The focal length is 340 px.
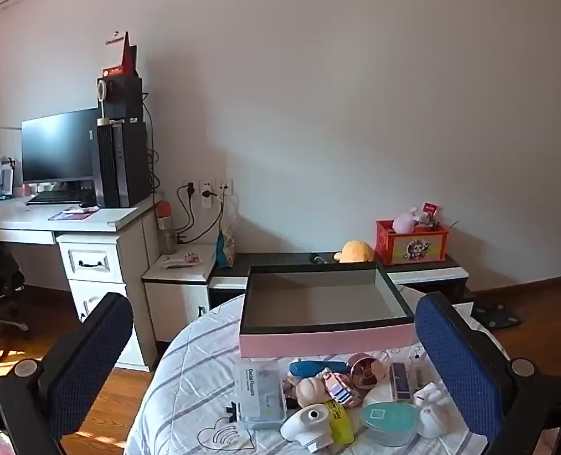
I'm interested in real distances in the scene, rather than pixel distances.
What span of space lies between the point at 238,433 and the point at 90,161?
4.971 ft

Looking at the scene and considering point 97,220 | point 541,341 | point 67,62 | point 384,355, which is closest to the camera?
point 384,355

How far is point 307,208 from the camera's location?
1680 millimetres

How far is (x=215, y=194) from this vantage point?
1658 mm

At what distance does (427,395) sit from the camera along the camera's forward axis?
0.357m

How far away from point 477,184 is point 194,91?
1.566 meters

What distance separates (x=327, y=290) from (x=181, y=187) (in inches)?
45.39

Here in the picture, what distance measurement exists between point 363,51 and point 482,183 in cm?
96.3

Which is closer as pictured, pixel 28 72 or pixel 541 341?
pixel 541 341

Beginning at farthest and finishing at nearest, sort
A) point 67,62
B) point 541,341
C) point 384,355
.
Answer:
point 67,62
point 541,341
point 384,355

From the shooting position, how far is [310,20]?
56.17 inches

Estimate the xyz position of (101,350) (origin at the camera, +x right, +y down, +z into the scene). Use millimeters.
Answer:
(-53, 39, 89)

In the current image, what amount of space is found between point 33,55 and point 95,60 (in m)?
0.498

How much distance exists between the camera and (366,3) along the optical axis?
1394mm

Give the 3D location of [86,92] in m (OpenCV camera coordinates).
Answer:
(-1.044, -0.707, 1.510)

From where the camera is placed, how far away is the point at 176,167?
5.329 ft

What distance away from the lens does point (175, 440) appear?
1.116 feet

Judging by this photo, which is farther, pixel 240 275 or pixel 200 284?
pixel 240 275

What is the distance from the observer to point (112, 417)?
1.089 meters

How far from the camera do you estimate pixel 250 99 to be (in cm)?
153.4

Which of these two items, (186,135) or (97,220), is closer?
(97,220)

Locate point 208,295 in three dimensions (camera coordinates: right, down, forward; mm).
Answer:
(-300, 289, 1396)

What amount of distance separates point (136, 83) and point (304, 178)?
0.919m
